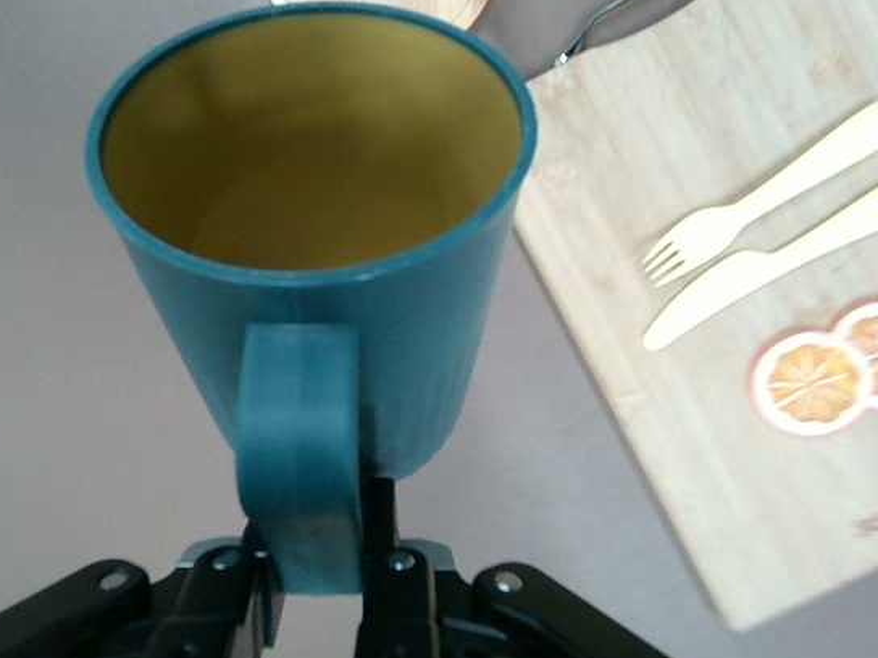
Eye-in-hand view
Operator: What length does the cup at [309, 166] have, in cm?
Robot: The estimated length of the cup at [309, 166] is 10.9 centimeters.
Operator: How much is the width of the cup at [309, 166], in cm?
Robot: Width-wise, the cup at [309, 166] comes in at 6.8 centimeters.
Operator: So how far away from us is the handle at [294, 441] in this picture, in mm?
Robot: From the lens, the handle at [294, 441] is about 91 millimeters away.
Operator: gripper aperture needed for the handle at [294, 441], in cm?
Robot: To grasp the handle at [294, 441], the gripper must open about 1.8 centimeters.
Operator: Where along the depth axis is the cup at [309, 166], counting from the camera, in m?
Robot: In this image, the depth of the cup at [309, 166] is roughly 0.163 meters.
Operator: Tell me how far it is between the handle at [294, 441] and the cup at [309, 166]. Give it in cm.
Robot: The real-world distance between the handle at [294, 441] and the cup at [309, 166] is approximately 9.1 centimeters.
